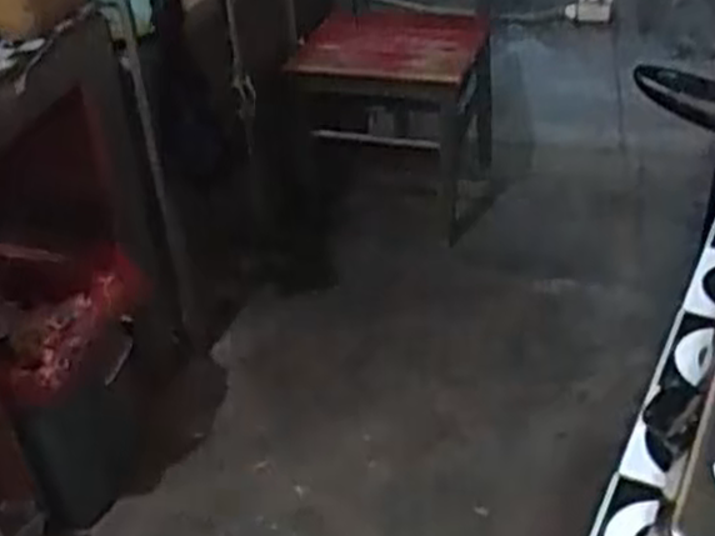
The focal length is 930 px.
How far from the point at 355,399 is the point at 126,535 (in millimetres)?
546

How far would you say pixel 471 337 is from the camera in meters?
2.221

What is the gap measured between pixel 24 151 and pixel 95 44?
0.889 feet

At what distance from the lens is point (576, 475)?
5.733 ft

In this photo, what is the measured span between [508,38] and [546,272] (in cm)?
74.8

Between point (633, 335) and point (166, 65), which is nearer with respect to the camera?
point (166, 65)

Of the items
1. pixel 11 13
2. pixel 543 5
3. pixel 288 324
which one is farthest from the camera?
pixel 543 5

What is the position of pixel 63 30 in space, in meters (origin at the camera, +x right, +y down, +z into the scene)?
(-0.505, -0.407, 1.545)

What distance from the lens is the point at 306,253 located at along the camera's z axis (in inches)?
94.41

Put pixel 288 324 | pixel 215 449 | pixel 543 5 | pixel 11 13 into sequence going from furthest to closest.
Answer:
pixel 543 5, pixel 288 324, pixel 215 449, pixel 11 13

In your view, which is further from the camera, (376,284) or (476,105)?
(476,105)

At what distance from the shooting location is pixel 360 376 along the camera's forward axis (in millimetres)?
2115

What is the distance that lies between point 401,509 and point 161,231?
0.733 meters

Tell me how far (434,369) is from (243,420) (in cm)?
48.6

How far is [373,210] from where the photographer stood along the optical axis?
2.505 m

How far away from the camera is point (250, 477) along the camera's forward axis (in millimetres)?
1890

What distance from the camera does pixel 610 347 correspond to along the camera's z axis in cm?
208.9

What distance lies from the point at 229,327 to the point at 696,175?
1182 mm

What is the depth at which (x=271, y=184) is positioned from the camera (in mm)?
2348

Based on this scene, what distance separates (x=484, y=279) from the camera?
7.748ft

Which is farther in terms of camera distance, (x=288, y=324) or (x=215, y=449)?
(x=288, y=324)

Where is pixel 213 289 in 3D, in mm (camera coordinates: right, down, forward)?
(-331, 49, 2117)

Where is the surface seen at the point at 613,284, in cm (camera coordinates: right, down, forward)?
(58.9, 3.5, 221.6)
